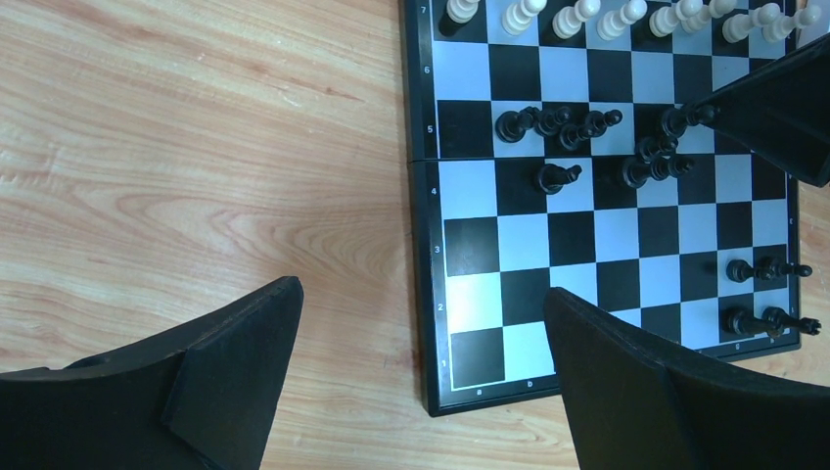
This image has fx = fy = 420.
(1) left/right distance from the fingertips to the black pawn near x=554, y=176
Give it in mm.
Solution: 73 mm to the right, more or less.
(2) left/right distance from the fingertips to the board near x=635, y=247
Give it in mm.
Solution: 132 mm to the right, more or less.
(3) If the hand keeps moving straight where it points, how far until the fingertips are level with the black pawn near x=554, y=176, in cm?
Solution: 9.8 cm ahead.
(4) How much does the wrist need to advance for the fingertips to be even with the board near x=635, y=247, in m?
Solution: 0.085 m.
